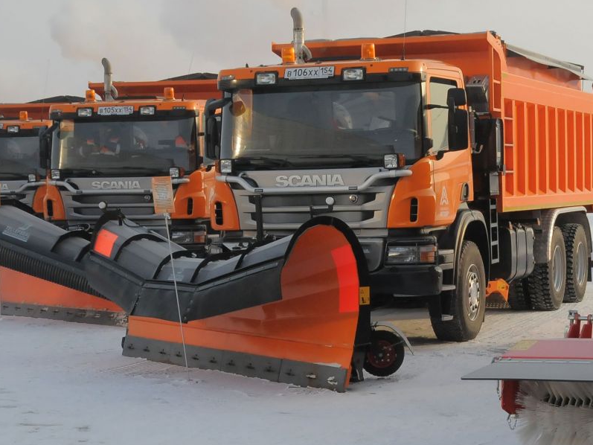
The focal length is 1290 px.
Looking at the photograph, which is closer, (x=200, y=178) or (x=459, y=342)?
(x=459, y=342)

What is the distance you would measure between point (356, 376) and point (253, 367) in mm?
771

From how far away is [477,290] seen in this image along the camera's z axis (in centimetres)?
1228

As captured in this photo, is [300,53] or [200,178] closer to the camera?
[300,53]

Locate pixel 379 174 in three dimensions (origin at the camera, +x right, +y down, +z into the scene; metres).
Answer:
(0.73, -0.42, 11.32)

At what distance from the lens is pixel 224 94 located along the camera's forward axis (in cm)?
1234

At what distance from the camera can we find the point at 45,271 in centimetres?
1291

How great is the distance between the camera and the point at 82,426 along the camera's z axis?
26.6 ft

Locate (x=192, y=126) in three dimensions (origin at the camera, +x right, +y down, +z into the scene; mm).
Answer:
(-1404, -1306, 17559)

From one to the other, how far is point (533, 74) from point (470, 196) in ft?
10.1

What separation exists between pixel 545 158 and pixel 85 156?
6.76 metres

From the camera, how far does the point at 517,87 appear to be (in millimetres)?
13680

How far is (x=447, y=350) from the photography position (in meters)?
11.5

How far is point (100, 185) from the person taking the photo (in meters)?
17.7

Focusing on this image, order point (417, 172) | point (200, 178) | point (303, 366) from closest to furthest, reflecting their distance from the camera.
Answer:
point (303, 366)
point (417, 172)
point (200, 178)

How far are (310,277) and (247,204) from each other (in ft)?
9.69

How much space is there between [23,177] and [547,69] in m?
9.58

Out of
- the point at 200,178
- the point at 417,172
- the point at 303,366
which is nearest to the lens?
the point at 303,366

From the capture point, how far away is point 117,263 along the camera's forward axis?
1115 cm

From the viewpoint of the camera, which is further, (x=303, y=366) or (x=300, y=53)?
(x=300, y=53)

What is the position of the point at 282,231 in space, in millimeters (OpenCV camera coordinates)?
(-128, 78, 11871)

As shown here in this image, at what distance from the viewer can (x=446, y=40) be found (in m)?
12.9

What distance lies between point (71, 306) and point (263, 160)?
323cm
